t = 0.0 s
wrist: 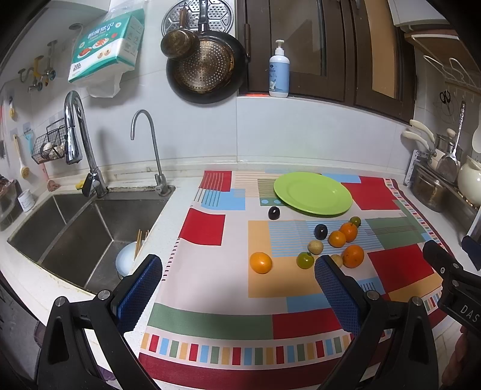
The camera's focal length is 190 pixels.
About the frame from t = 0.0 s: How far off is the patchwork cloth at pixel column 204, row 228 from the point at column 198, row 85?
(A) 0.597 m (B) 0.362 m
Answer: B
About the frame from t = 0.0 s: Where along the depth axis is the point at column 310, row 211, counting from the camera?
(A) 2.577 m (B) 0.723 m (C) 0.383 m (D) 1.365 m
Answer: C
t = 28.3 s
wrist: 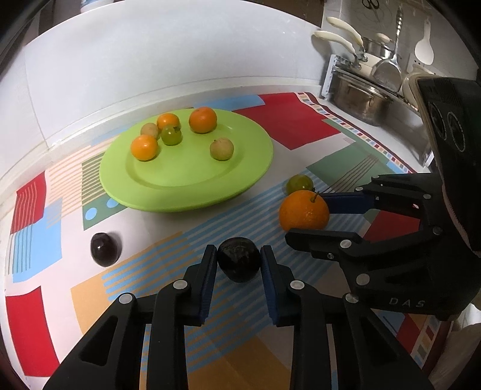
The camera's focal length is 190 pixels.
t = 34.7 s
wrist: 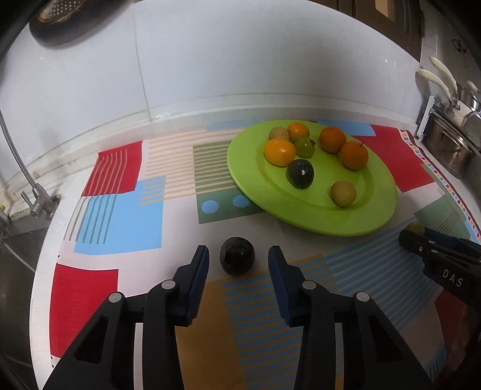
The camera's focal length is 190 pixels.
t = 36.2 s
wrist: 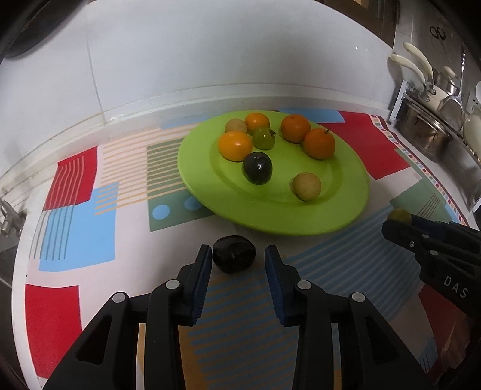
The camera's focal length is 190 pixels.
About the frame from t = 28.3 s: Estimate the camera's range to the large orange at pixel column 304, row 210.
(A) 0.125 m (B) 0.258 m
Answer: A
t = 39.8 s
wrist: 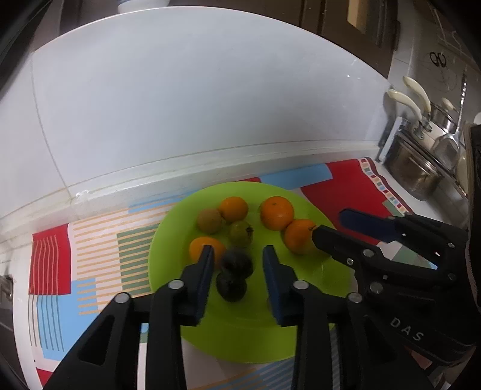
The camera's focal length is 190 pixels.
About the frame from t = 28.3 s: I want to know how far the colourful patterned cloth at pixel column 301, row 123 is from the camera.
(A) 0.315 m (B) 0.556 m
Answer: A
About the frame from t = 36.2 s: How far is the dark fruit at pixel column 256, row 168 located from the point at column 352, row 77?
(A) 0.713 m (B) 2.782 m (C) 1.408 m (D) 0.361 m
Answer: D
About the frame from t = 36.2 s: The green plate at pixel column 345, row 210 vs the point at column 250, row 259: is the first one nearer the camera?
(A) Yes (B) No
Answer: B
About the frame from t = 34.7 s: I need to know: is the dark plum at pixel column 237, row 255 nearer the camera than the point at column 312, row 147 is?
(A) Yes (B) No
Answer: A
